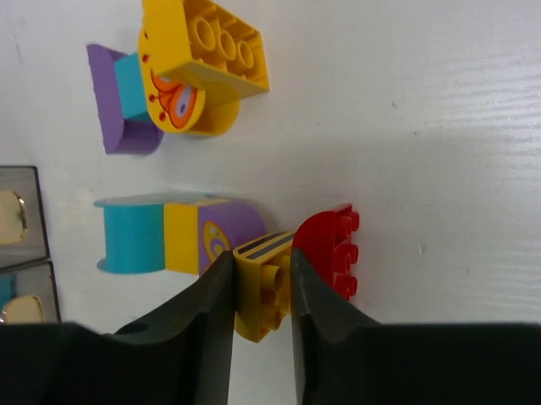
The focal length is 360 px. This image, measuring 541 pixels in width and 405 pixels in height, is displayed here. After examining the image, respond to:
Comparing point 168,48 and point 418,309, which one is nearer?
point 168,48

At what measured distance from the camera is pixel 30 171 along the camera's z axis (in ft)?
0.96

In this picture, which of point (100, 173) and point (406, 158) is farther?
point (100, 173)

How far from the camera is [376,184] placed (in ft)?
0.56

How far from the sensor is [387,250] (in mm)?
171

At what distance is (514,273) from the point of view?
0.482 ft

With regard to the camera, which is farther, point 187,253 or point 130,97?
point 130,97

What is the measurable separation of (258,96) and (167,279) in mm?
133

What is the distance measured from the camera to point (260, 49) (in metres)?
0.19

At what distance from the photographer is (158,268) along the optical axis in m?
0.17

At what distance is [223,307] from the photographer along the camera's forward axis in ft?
0.33

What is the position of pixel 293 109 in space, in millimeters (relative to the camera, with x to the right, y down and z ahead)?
(12, -48, 186)

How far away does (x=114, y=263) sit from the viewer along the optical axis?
162mm

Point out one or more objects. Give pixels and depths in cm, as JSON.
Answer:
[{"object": "yellow striped brick", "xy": [262, 285], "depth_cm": 12.9}, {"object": "large yellow brick", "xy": [197, 63], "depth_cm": 14.0}, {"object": "red brick", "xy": [331, 249], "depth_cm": 14.7}]

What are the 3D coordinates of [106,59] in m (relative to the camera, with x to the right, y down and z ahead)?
(-0.091, -0.079, 0.201)

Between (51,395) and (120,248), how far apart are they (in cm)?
13.7

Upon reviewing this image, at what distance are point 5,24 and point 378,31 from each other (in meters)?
0.30

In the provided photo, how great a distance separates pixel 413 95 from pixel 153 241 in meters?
0.13
